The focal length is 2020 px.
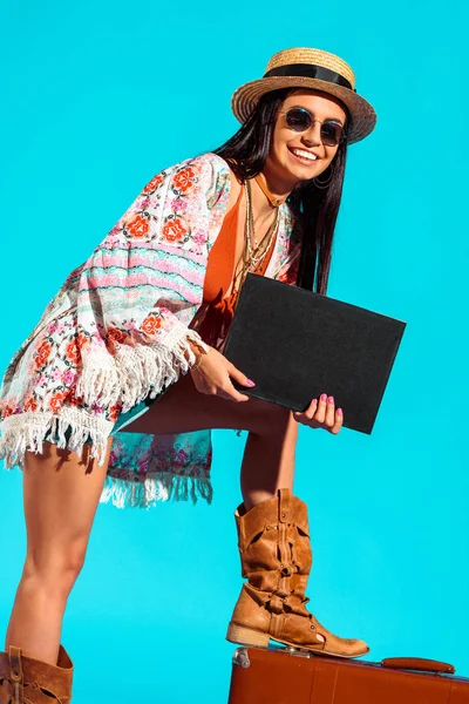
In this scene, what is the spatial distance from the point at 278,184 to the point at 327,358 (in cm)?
51

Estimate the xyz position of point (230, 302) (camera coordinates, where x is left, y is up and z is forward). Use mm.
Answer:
(9, 113, 4586)

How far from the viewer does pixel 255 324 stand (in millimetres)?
4189

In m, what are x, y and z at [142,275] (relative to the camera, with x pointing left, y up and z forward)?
(0.19, 0.16, 4.08)

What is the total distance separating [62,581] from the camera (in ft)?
13.0

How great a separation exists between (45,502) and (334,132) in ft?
3.69

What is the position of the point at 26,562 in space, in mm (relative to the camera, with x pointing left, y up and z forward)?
(413, -418, 4007)

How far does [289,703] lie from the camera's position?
3.91m

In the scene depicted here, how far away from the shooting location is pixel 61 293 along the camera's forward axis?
428 centimetres

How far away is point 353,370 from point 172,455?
31.8 inches

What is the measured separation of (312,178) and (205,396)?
622mm

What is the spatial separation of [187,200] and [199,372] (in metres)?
0.37

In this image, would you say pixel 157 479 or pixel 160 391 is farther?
pixel 157 479

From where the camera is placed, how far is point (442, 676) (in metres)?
3.90

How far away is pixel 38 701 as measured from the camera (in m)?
3.88

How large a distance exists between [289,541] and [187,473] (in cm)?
66

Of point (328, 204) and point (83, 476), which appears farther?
point (328, 204)

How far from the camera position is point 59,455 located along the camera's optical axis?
13.1ft

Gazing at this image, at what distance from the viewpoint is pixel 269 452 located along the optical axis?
178 inches

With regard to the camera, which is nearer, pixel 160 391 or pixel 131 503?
pixel 160 391

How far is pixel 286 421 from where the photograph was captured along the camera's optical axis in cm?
450
